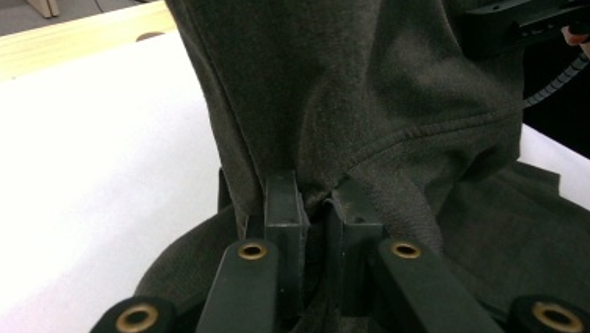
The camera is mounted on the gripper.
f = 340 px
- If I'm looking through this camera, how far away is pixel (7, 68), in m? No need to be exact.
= 0.31
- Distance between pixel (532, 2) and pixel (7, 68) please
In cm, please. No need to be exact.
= 41
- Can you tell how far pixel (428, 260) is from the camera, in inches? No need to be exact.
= 3
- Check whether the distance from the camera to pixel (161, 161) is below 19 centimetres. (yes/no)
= No
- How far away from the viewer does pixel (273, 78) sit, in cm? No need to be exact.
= 10
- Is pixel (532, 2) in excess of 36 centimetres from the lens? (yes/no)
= No
